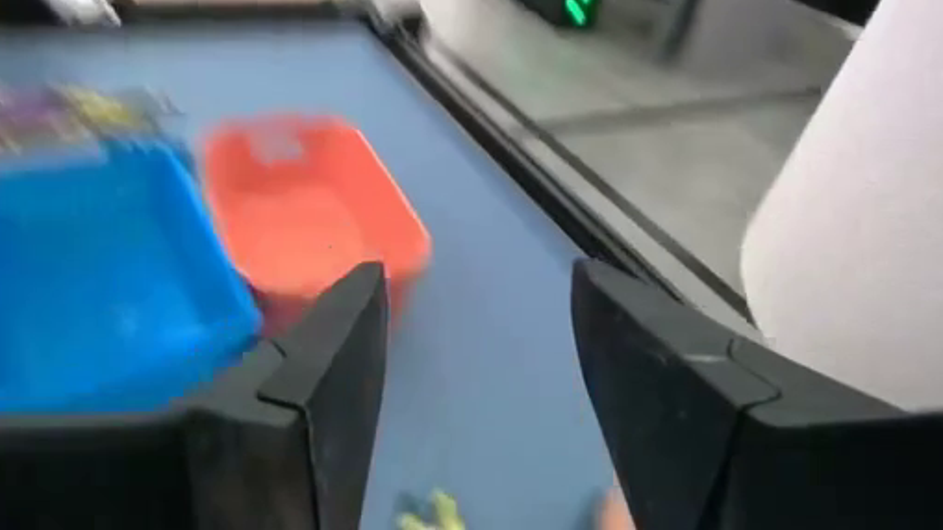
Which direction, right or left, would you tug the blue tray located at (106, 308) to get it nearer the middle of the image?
right
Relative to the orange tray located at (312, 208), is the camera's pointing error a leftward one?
no
